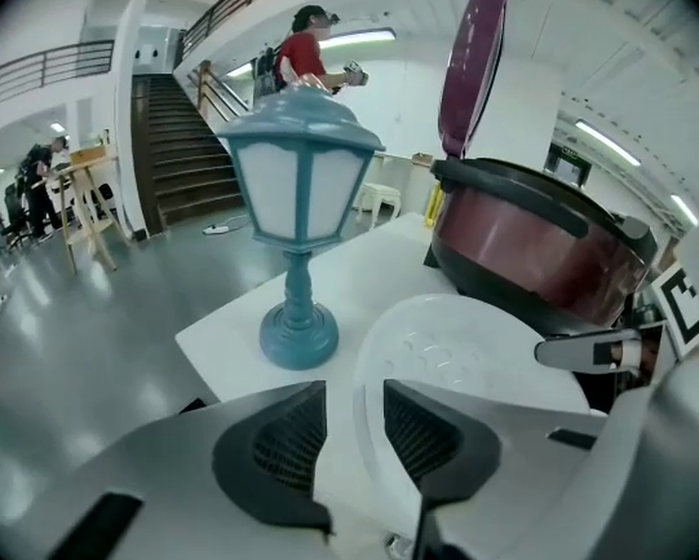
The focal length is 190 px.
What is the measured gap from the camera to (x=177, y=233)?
136.9 cm

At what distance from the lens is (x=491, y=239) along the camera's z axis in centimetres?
20.1

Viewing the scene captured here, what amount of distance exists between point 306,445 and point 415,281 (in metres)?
0.271

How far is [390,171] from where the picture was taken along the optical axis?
2435 millimetres

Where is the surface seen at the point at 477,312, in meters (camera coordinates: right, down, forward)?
(0.142, 0.035, 0.190)

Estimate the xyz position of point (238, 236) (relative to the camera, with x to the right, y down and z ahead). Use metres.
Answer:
(-0.915, -0.367, 1.462)

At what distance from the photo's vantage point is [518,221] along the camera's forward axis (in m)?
0.170

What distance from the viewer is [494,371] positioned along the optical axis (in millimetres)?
169

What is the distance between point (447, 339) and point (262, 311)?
0.693 feet

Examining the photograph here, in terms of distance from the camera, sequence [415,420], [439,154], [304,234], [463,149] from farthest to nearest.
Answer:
1. [439,154]
2. [463,149]
3. [304,234]
4. [415,420]

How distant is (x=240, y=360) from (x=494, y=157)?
9.674 feet

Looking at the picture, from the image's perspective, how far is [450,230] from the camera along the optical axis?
9.76 inches

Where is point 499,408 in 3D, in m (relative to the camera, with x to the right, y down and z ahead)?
(0.053, 0.045, 0.050)

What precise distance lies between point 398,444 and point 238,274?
125.0 cm

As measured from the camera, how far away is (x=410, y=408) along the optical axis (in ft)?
0.234

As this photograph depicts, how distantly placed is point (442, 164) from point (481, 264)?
0.135 meters

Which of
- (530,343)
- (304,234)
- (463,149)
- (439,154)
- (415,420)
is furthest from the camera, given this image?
(439,154)

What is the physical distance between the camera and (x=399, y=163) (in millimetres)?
2308

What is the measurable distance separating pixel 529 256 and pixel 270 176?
26.0cm

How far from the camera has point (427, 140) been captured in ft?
6.969

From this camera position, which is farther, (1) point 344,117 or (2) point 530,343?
(2) point 530,343

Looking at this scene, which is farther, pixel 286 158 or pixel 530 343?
pixel 530 343

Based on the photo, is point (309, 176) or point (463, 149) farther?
point (463, 149)
